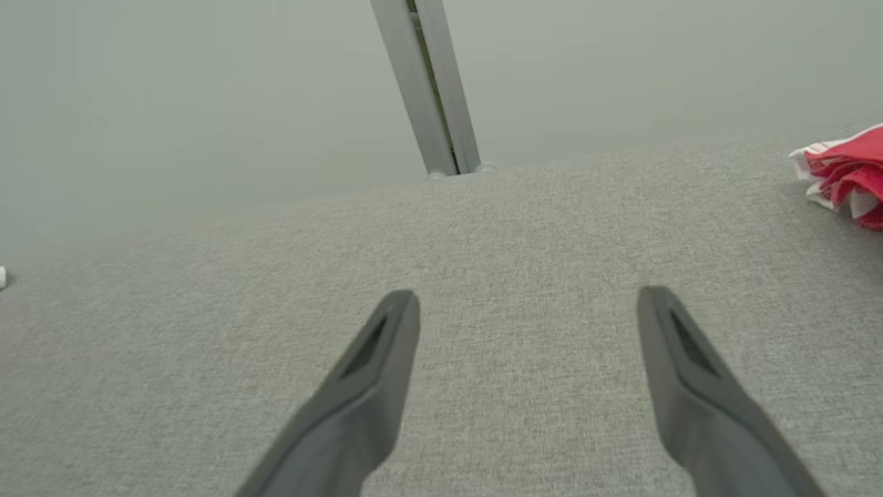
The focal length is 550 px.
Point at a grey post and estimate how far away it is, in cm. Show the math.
Position in the image: (400, 18)
Opposite edges: (377, 24), (443, 5)
Size in the image = sqrt((443 - 377)^2 + (24 - 5)^2) = 69 px
Real size ≈ 8.0 cm
Depth = focal length * real size / size in the image = 550 * 8.0 / 69 = 63.8 cm
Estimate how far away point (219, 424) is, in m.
0.233
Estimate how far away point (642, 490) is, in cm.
17.6
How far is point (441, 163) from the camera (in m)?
0.728
